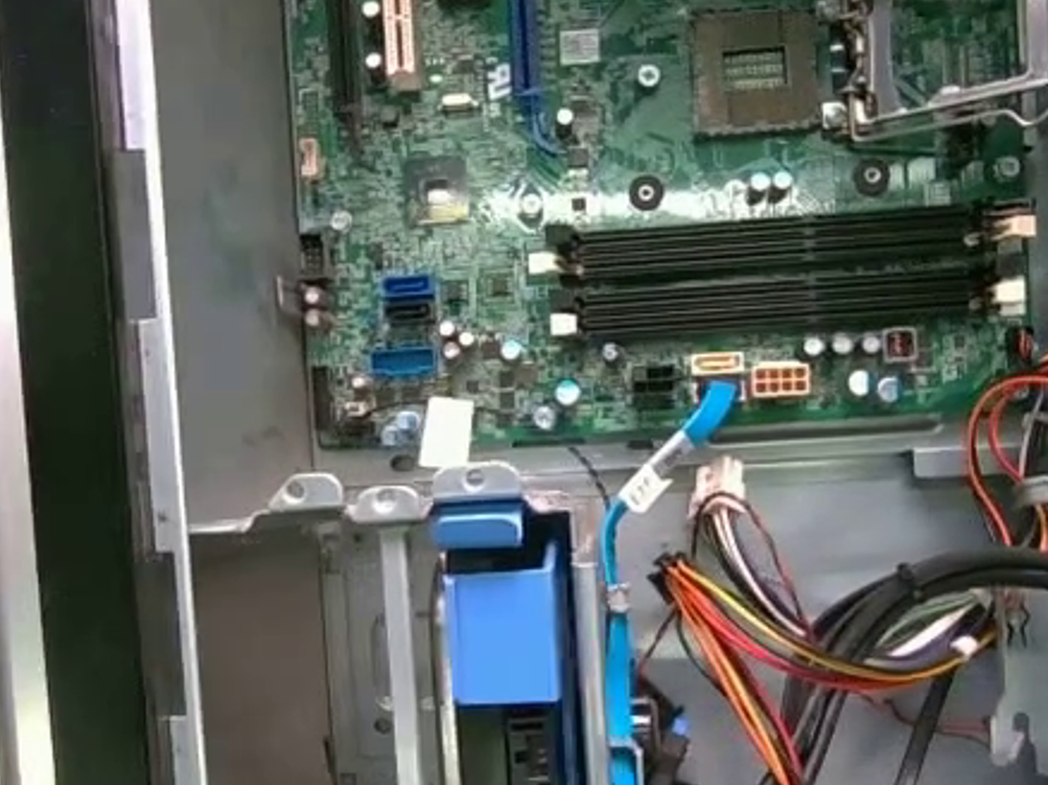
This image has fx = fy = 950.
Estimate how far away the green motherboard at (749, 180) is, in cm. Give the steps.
True span ≈ 24.5 cm
Endpoints: (300, 190), (1025, 174)
Apparent span = √((1025 − 300)² + (190 − 174)²) = 725 px
Depth = focal length × true span / apparent span = 950 × 24.5 / 725 = 32.1 cm
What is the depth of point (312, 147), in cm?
32.4
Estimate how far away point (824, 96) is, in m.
0.316
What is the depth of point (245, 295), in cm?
28.8
